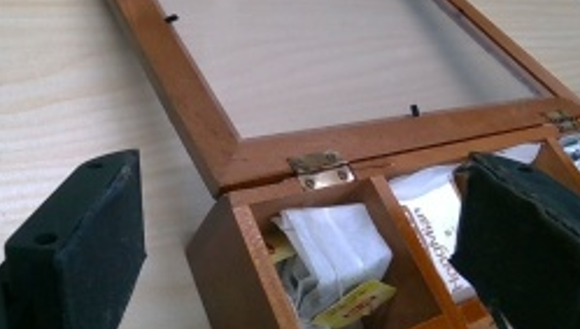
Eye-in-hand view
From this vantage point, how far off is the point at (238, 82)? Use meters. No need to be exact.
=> 0.25 meters.
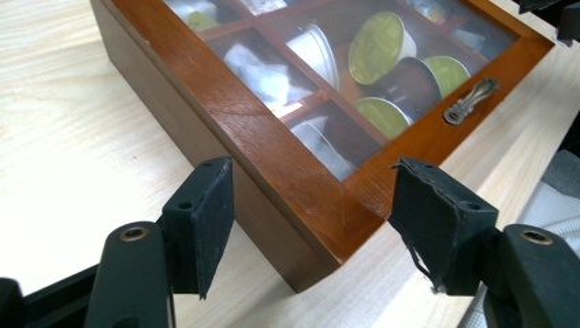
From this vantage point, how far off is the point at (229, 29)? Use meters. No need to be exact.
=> 0.17 meters.
